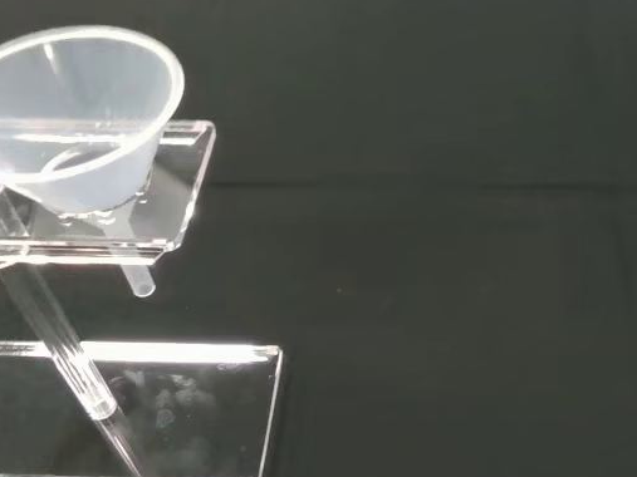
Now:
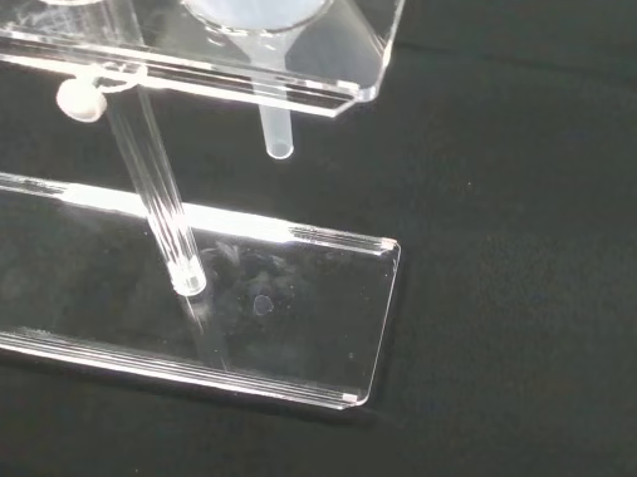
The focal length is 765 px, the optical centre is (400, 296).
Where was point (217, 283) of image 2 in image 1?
[126, 404]
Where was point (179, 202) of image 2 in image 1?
[77, 343]
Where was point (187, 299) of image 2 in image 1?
[101, 422]
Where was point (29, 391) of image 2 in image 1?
out of view
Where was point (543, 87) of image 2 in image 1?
[395, 202]
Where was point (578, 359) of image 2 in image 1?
[436, 422]
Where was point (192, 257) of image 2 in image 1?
[99, 386]
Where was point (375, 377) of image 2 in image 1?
[265, 463]
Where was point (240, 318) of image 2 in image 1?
[147, 431]
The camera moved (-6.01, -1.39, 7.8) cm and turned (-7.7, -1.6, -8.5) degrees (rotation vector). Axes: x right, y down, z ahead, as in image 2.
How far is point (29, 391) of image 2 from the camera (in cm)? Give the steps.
Match in image 1: out of view, so can't triangulate
Depth by eye ≈ 35.5 cm
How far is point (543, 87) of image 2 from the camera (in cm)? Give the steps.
Match in image 1: (395, 202)
Lens distortion: small
Without the rotation = (395, 202) rotated by (7.7, 1.6, 8.5) degrees = (439, 97)
Parallax in x = 439 − 543 = -104 px
Pixels from centre = 439 − 400 = 39 px
Depth = (focal length × move right − pixels from centre × move ahead) / parallax = (765 × (-6.01) − 39 × 7.8) / (-104) = (-4597.65 − 304.2) / (-104) = -4901.85 / (-104) = 47.1 cm
